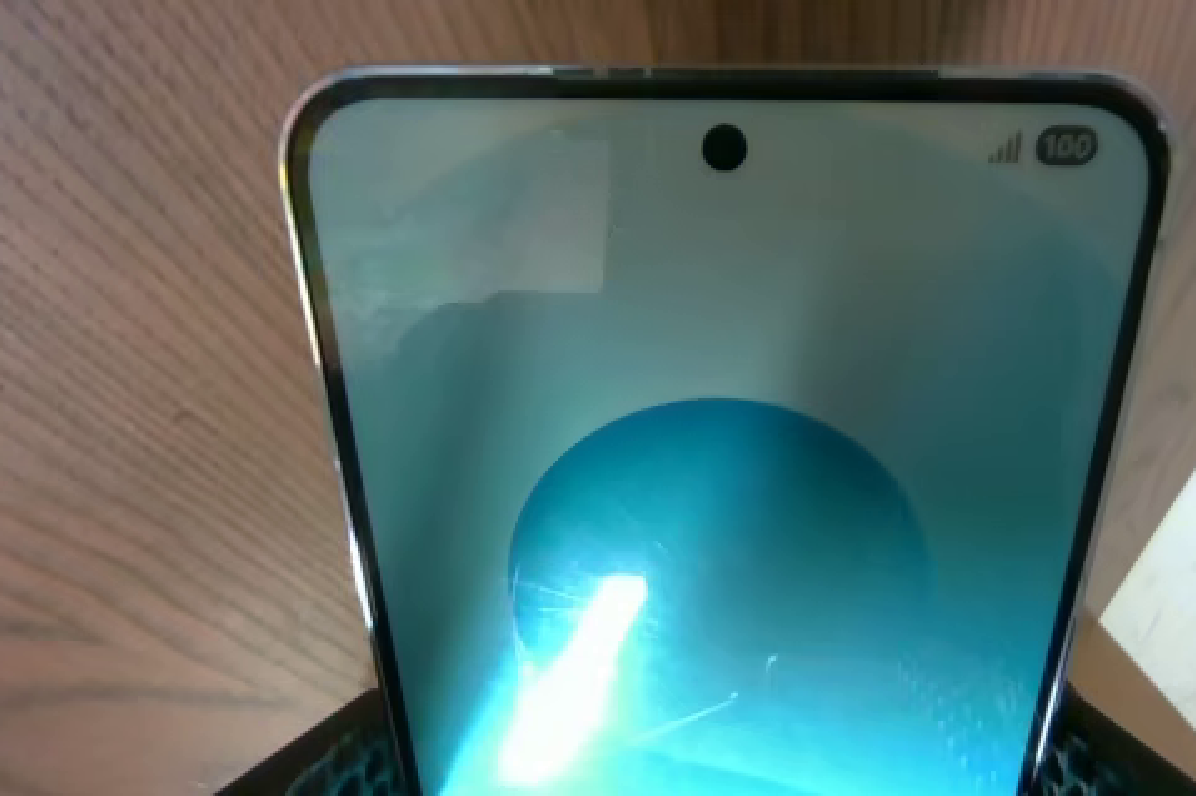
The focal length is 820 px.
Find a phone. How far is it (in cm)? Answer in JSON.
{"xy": [729, 309], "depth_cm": 6.8}
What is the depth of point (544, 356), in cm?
7.0
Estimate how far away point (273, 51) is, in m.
0.14
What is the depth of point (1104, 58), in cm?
23.2
